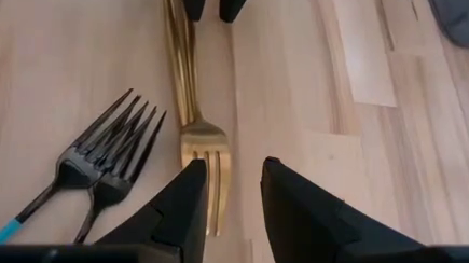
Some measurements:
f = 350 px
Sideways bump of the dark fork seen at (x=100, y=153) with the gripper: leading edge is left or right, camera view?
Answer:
left
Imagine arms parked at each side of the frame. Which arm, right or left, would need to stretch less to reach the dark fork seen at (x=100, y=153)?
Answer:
left
